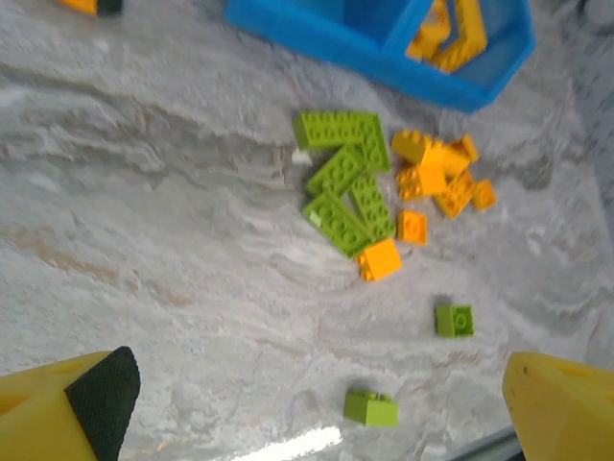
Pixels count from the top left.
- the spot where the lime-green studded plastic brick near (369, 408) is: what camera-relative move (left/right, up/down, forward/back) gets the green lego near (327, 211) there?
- 3.2 centimeters to the right, 15.8 centimeters down, 3.9 centimeters back
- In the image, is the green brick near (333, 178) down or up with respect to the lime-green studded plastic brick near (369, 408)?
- up
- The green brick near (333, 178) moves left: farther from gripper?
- no
